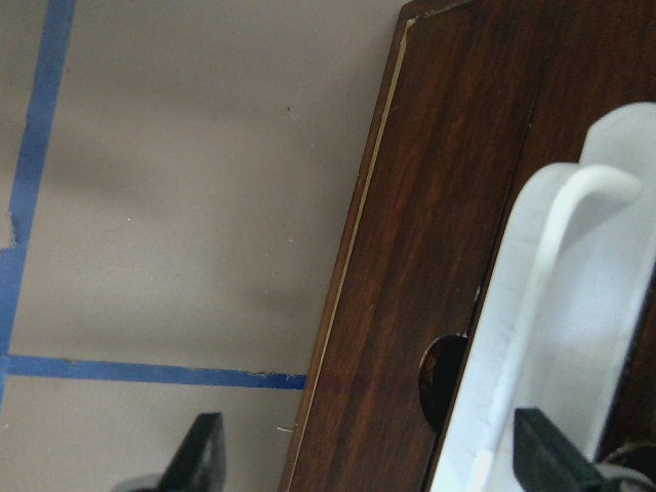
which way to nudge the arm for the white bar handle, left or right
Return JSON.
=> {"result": "right"}
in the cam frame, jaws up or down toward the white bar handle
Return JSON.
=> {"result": "up"}
